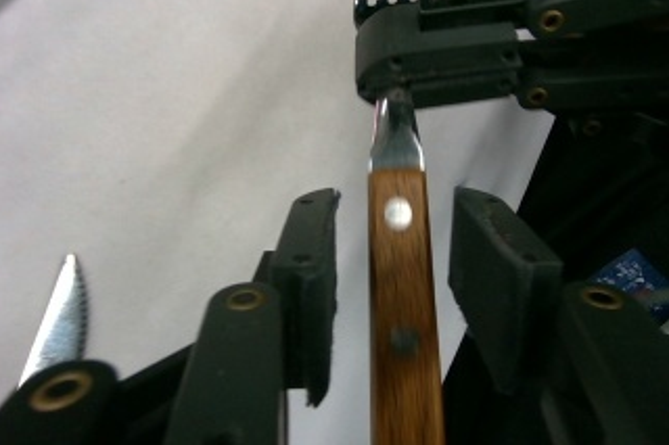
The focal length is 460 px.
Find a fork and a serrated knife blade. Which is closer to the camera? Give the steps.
Fork: at (396, 258), depth ~ 9.9 cm
Serrated knife blade: at (59, 320), depth ~ 14.8 cm
Compare the depths: 9.9 < 14.8
Answer: fork
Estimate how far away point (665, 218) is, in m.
0.282
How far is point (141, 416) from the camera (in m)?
0.063
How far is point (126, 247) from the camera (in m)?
0.159
